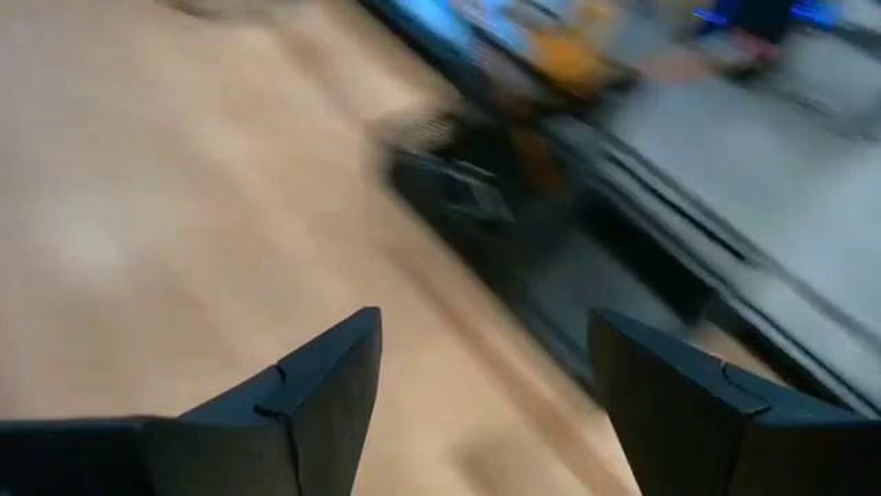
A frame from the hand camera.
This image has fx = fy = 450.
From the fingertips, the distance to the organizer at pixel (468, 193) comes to 194 millimetres.
